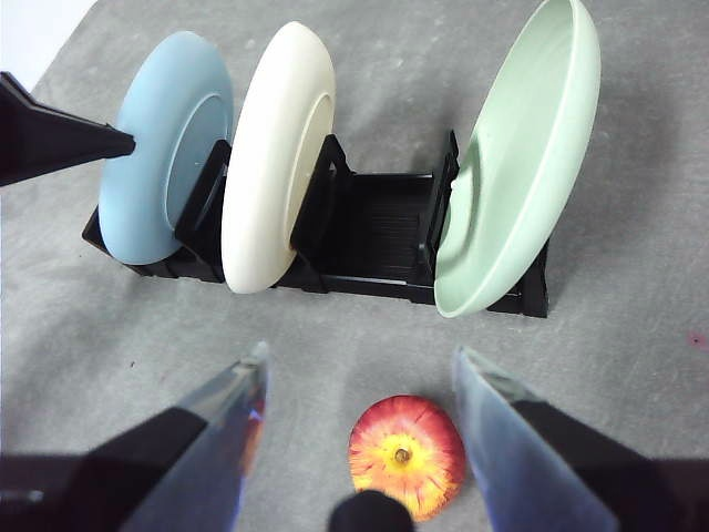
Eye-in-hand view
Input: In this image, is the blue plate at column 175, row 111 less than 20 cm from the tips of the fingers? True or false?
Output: false
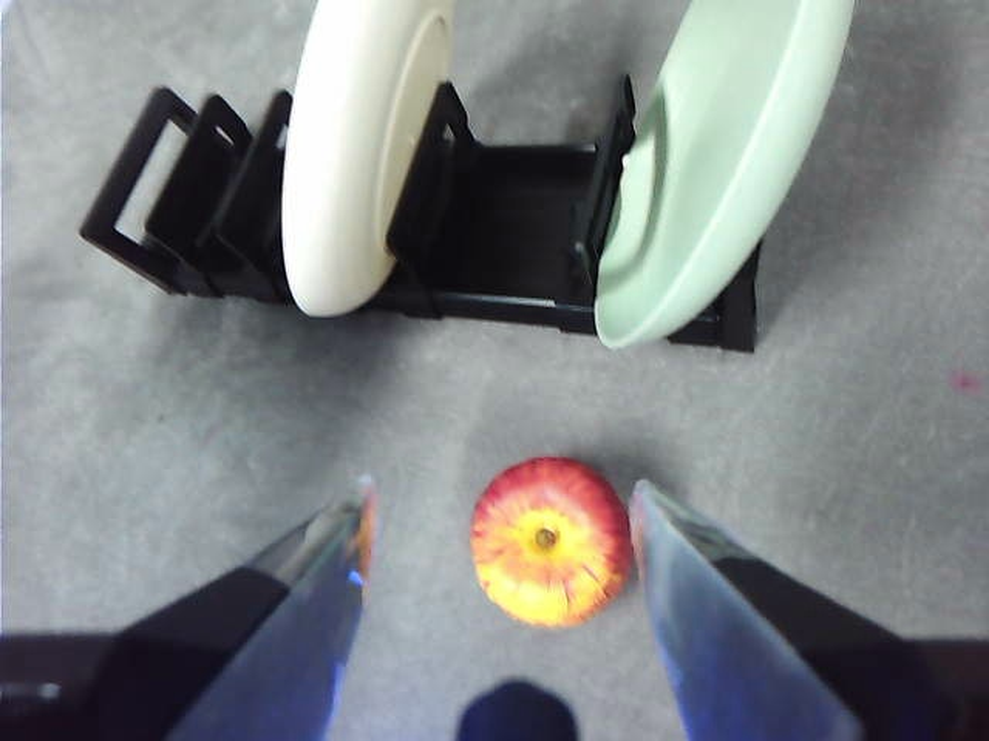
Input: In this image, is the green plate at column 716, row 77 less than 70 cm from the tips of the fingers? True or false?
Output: true
